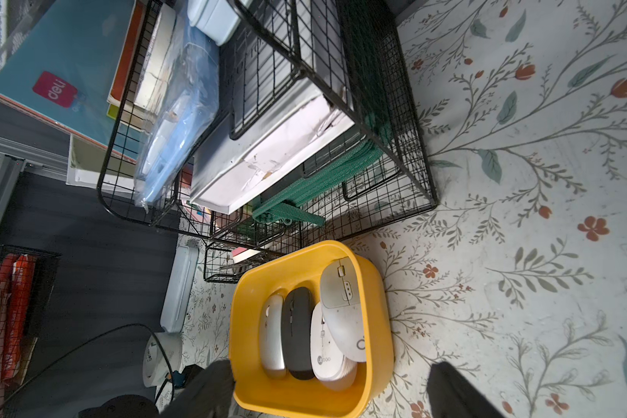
Query: Is the arm lined up on the white mouse near 339,285, give or take 5cm? (Y/N)
Result: N.
Query: i need the depth for the black mouse near 298,305
Result: Somewhere near 37.1cm.
Query: Must the jaws be moved left so they line up with the black mouse near 298,305? (Y/N)
Result: Y.
Query: Robot, how far forward along the tool axis is the white mouse near 339,285 from your fingertips?
Result: About 17.7cm.
